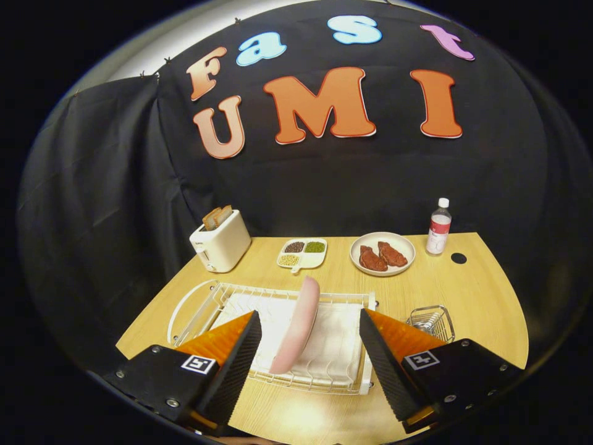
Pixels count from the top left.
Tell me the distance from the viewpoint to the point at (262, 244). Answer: I'd say 28.8 inches.
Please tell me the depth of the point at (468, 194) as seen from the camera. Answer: That's 20.2 inches.
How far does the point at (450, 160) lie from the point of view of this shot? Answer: Approximately 19.2 inches.
